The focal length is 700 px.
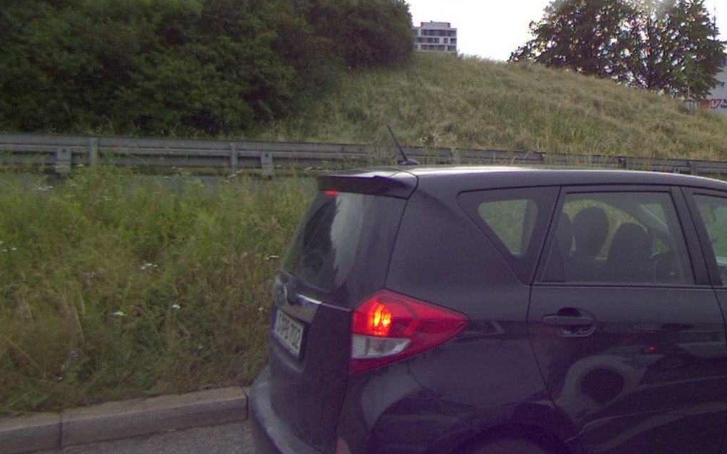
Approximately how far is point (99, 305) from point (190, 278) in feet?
2.20

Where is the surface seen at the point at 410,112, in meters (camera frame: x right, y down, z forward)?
(1.88, -4.37, 27.72)

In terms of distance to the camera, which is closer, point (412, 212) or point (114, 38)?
point (412, 212)

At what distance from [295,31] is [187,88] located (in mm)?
5704

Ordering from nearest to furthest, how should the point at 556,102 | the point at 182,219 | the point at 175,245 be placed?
the point at 175,245, the point at 182,219, the point at 556,102

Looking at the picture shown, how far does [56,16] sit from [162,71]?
3.22m

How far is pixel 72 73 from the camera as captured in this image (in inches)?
868

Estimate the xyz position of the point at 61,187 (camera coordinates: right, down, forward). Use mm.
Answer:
(-2648, -357, 6882)

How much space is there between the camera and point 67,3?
23489mm

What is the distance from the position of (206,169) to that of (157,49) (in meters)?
16.0

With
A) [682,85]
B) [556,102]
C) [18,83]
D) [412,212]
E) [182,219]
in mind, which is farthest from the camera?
[682,85]

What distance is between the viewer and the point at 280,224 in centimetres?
288

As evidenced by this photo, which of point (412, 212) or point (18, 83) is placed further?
point (18, 83)

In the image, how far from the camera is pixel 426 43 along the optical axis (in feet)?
129

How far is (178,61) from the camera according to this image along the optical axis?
22.6 meters

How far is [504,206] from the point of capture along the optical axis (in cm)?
270

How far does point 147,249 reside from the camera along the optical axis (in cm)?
659

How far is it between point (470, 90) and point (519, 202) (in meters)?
29.5

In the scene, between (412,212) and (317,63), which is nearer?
(412,212)

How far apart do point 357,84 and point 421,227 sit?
2783 centimetres

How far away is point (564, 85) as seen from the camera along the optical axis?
3623 cm

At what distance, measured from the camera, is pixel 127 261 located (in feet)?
20.7

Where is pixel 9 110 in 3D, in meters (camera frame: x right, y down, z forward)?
(-9.71, -3.18, 21.62)
